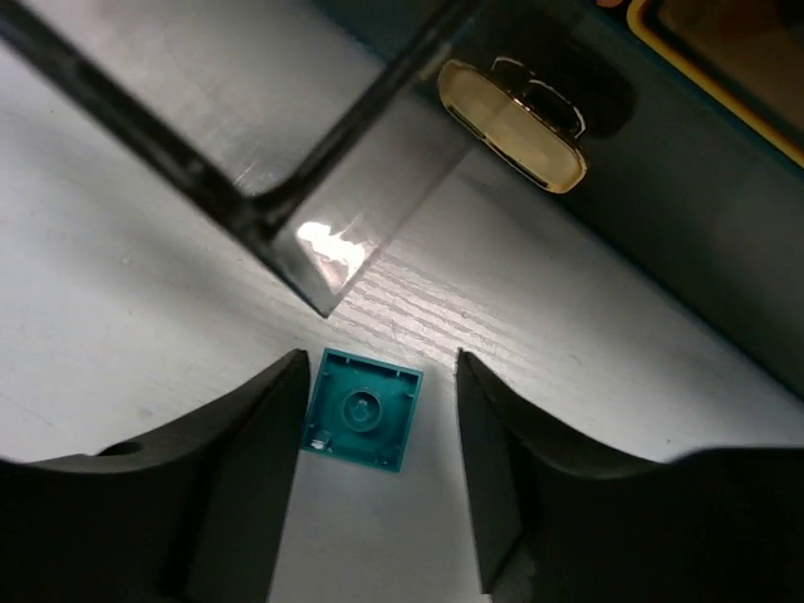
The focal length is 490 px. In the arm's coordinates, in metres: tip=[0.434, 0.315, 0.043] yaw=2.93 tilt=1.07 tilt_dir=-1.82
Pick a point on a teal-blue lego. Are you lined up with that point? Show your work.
Teal-blue lego: pixel (364, 396)
Going straight down, the gripper lands at: (381, 364)
Offset right in the picture ≈ -0.005 m
Offset up in the picture ≈ -0.010 m
Picture right, in the arm's axes = (cos(yaw), sin(yaw)) = (cos(2.93), sin(2.93)) = (-0.978, 0.210)
Picture up, in the arm's axes = (-sin(yaw), cos(yaw)) = (-0.210, -0.978)
Move = offset right * picture right + offset up * picture up = -0.005 * (-0.978, 0.210) + (-0.010) * (-0.210, -0.978) = (0.007, 0.009) m
Goal = tip + move = (0.434, 0.315) + (0.007, 0.009) = (0.441, 0.324) m
Length of the move = sqrt(0.007^2 + 0.009^2) = 0.011 m
Lined up (within 0.02 m)? 0.011 < 0.02, so yes
